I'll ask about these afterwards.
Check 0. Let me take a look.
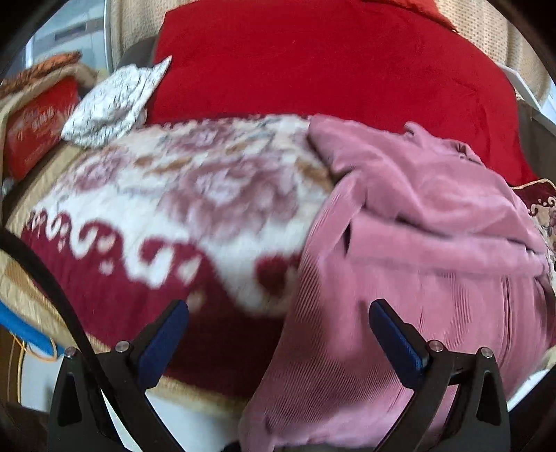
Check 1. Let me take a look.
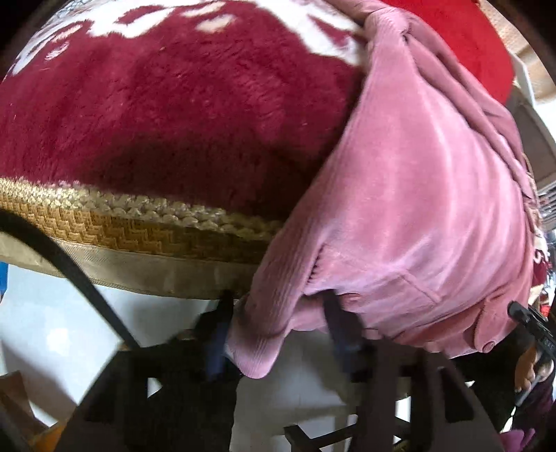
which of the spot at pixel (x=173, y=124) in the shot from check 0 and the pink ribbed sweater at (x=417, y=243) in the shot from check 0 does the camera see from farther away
spot at pixel (x=173, y=124) in the shot from check 0

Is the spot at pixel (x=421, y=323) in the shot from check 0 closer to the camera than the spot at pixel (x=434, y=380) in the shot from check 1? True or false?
false

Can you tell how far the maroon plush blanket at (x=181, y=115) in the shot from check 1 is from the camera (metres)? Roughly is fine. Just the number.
0.09

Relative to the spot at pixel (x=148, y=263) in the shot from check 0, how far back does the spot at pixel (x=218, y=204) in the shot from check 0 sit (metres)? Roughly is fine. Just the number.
0.03

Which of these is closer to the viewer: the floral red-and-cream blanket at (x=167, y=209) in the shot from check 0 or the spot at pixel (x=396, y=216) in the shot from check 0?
spot at pixel (x=396, y=216) in the shot from check 0

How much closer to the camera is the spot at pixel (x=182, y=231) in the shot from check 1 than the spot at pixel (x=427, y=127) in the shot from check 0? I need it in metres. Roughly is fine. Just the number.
0.23

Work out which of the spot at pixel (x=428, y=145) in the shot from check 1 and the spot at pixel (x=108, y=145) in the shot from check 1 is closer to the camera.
spot at pixel (x=108, y=145) in the shot from check 1

